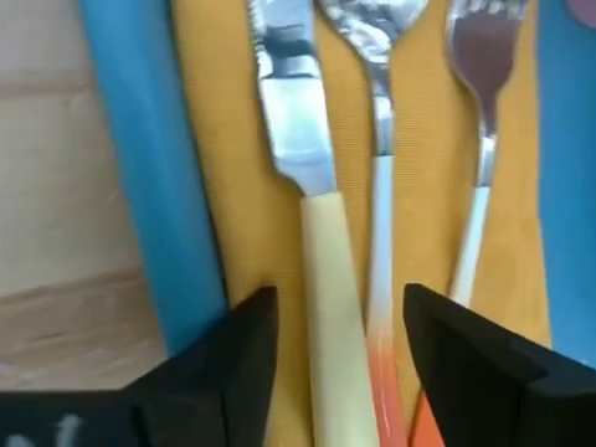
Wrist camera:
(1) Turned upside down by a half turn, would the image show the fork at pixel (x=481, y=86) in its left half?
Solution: yes
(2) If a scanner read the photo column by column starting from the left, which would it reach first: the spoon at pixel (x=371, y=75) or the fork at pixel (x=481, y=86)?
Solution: the spoon
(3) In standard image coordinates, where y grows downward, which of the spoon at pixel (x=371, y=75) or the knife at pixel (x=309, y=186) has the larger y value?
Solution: the knife
